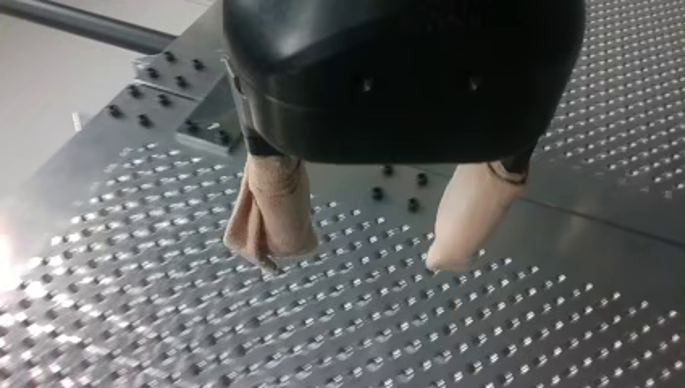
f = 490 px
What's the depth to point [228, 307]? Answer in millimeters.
325 millimeters.
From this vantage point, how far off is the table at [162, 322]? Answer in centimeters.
31.4 centimeters.
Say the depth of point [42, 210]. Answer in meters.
0.360 meters.
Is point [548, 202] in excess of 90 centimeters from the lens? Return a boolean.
False
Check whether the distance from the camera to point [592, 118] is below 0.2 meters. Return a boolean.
False
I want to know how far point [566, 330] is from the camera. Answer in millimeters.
338 millimeters.
